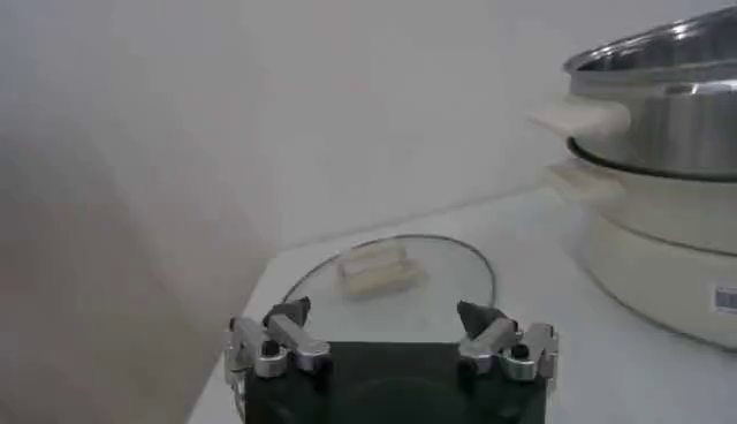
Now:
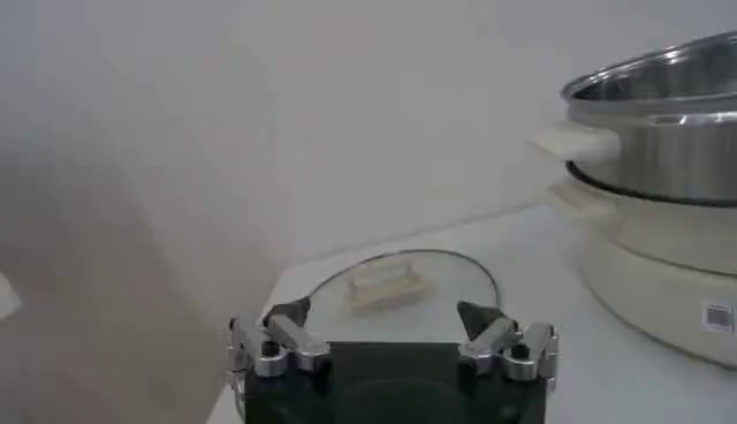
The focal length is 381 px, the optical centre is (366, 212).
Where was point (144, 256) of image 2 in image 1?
[127, 243]
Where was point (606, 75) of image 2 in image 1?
[610, 50]
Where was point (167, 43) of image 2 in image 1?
[147, 17]
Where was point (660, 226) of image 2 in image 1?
[668, 205]
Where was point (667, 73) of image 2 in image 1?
[674, 48]
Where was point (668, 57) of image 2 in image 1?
[675, 31]
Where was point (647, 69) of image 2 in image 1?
[653, 44]
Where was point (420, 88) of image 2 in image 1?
[414, 67]
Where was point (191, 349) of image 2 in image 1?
[178, 339]
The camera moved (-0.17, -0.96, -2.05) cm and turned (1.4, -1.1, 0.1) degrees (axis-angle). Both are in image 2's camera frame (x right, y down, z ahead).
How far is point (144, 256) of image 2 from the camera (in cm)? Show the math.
In image 1: (127, 243)
Lens distortion: small
With the camera's turn undone = (127, 243) rotated by (-1.4, 1.1, -0.1) degrees = (137, 252)
Parallax in x = 137 - 144 = -7 px, too small to triangulate
Estimated depth ≈ 74.7 cm
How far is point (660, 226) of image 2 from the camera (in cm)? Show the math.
In image 1: (668, 205)
Lens distortion: small
With the camera's turn undone = (668, 205) rotated by (-1.4, 1.1, -0.1) degrees = (680, 214)
Parallax in x = 680 - 660 = 20 px
Pixels from centre = 680 - 366 = 314 px
Depth = (focal length * move right - pixels from centre * move ahead) / parallax = (381 * (-0.17) - 314 * (-2.05)) / 20 = (-64.77 - (-643.7)) / 20 = 578.93 / 20 = 28.9 cm
